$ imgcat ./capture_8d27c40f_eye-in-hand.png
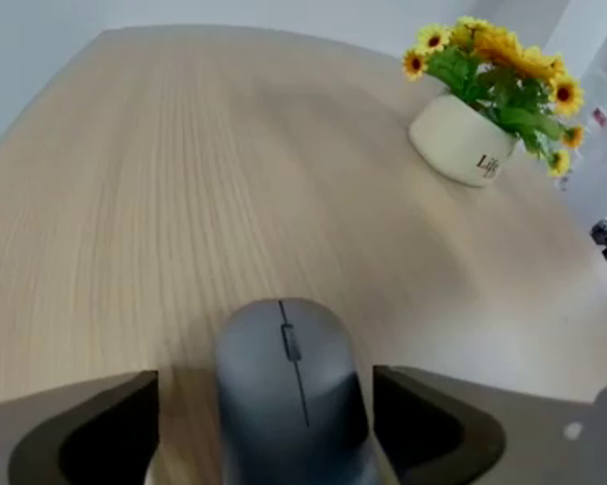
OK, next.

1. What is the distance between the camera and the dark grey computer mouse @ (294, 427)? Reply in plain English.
Estimated at 8 cm.
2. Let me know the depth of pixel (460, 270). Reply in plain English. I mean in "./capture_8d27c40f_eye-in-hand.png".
That's 19 cm.
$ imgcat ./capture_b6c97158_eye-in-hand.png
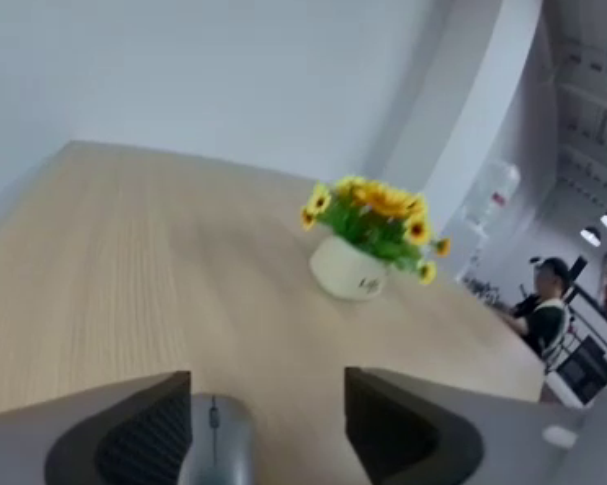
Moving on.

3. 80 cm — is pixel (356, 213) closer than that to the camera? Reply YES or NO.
YES.
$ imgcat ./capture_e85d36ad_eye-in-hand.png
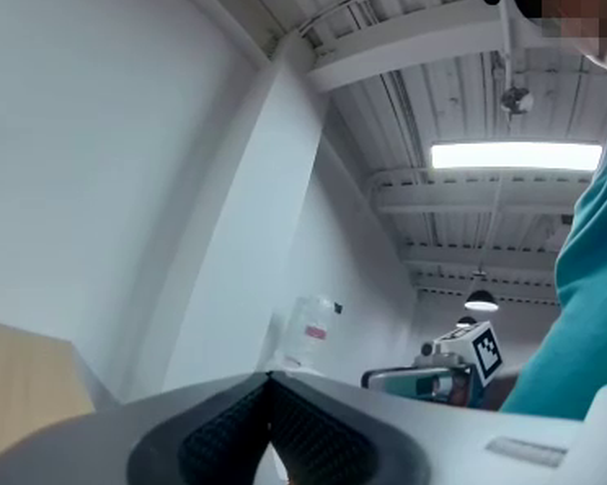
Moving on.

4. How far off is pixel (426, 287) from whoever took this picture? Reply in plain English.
It's roughly 457 cm from the lens.
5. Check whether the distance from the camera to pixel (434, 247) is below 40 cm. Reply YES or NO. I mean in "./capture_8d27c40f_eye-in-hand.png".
YES.
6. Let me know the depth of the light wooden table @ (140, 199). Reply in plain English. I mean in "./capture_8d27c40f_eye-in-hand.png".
Roughly 14 cm from the viewpoint.
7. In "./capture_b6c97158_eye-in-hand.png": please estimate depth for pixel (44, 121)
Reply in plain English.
42 cm.
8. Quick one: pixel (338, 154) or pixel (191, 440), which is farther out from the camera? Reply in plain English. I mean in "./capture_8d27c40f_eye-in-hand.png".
It would be pixel (338, 154).
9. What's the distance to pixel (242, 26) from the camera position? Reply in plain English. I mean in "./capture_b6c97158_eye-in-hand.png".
The camera is 58 cm from pixel (242, 26).
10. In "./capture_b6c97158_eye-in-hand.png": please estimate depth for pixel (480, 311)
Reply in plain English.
It's 61 cm away.
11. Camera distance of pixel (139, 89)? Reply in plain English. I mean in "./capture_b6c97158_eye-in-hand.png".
The depth is 54 cm.
